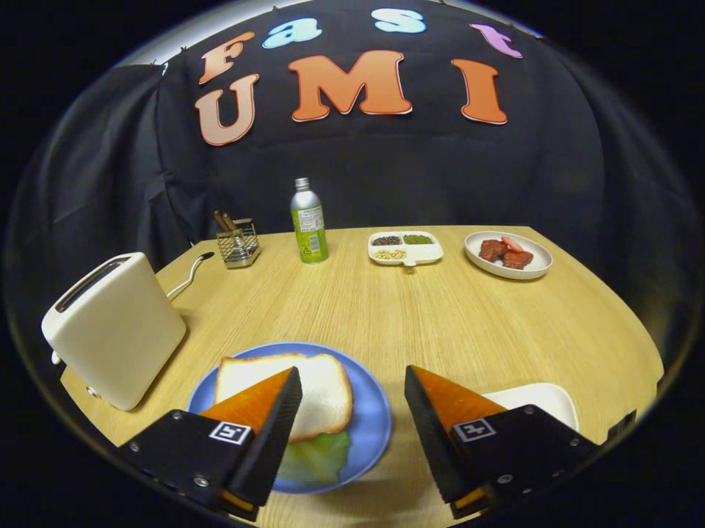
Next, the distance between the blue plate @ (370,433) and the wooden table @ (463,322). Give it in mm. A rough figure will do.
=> 219
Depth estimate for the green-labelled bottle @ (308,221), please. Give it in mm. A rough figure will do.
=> 481
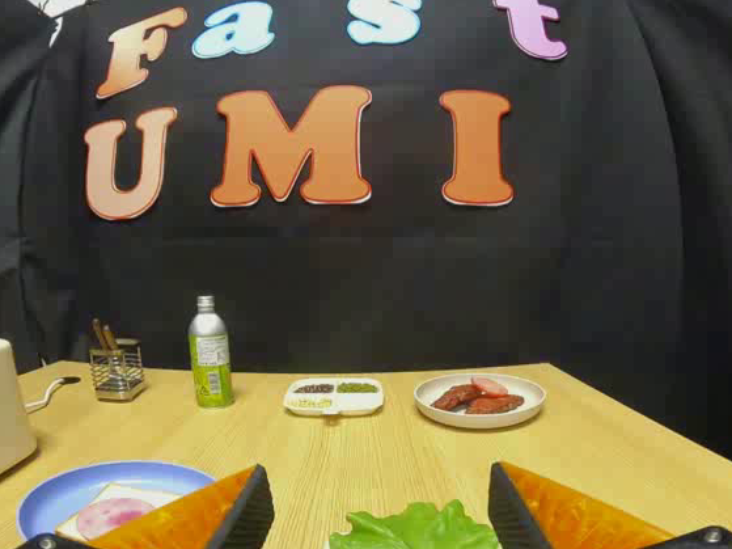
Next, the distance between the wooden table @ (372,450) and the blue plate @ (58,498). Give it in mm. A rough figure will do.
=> 373
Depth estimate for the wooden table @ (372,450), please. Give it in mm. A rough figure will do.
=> 491
